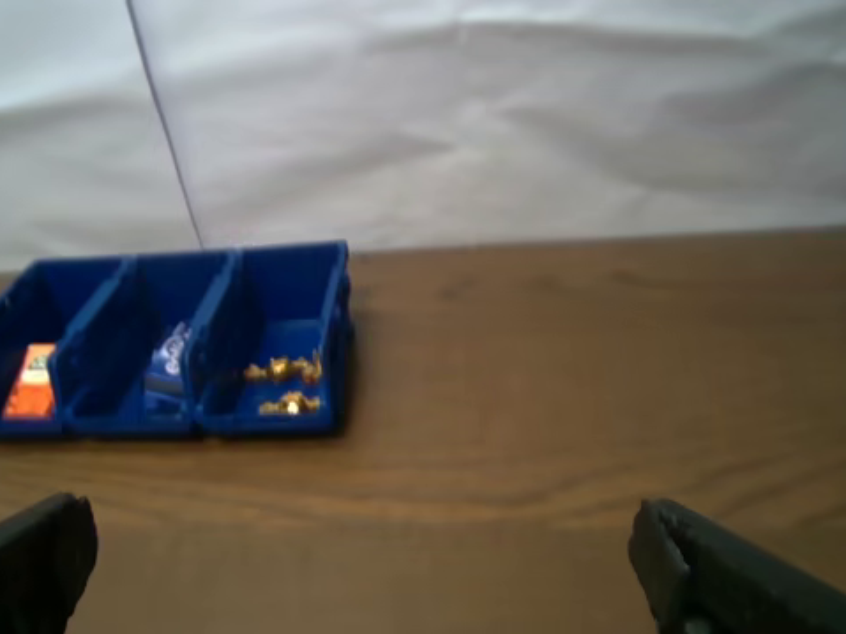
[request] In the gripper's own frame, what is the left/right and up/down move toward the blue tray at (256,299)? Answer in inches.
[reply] It's 4.2 in left and 5.9 in down in the gripper's frame.
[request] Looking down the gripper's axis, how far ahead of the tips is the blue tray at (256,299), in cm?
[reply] About 38.6 cm along the axis.
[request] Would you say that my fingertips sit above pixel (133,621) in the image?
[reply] Yes.
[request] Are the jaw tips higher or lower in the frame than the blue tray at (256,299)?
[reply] In the frame, the jaw tips appear lower than the blue tray at (256,299).
